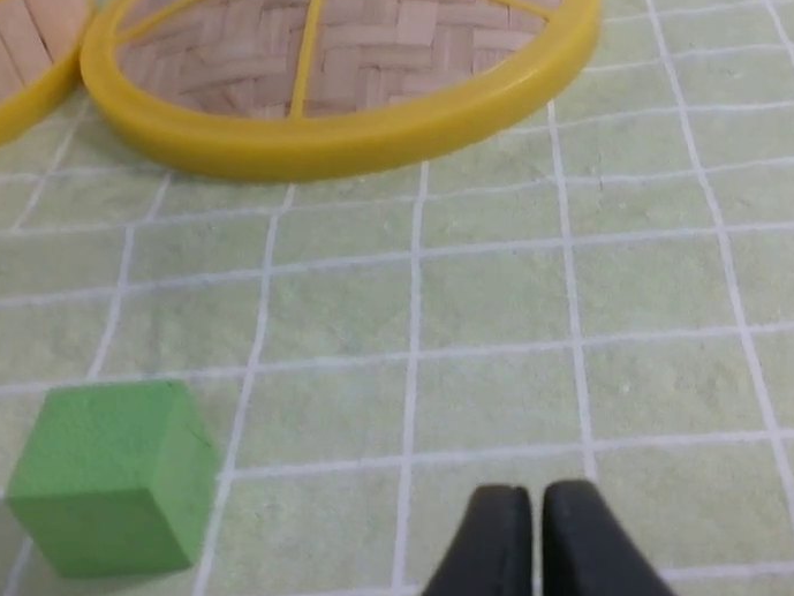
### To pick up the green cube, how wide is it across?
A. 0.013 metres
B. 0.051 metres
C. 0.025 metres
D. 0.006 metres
B

